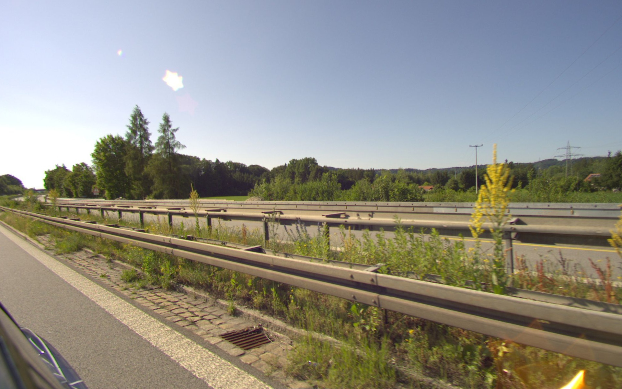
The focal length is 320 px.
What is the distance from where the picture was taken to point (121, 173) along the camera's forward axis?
57.2 m

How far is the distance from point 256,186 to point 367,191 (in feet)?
40.5

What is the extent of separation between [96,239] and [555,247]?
1056 centimetres

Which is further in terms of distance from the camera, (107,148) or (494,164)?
(107,148)

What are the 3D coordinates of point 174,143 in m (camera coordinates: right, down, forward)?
(-19.11, -7.08, 47.04)

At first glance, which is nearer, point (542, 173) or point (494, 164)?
point (494, 164)

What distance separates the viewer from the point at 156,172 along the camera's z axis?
4477 centimetres

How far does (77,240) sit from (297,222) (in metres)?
7.95

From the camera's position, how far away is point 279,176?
98.7ft

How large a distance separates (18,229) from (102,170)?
160ft

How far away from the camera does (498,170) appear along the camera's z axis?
229 cm

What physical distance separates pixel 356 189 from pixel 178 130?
34.7 metres

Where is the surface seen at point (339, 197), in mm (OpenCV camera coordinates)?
(2335, 268, 22333)

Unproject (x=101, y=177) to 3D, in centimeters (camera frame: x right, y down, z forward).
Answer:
(-3571, -277, 5644)

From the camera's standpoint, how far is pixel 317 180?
938 inches

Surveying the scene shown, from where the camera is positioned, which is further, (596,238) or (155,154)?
(155,154)

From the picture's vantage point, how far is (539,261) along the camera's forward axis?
3.19m

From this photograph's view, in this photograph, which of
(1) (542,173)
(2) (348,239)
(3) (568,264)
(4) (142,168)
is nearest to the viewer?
(3) (568,264)

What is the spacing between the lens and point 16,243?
1121 centimetres

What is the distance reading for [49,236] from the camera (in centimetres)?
1197

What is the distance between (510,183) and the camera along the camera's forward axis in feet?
7.30

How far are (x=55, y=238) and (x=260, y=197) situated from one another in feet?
59.3

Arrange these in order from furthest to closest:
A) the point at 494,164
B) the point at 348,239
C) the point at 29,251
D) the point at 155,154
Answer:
the point at 155,154 → the point at 29,251 → the point at 348,239 → the point at 494,164
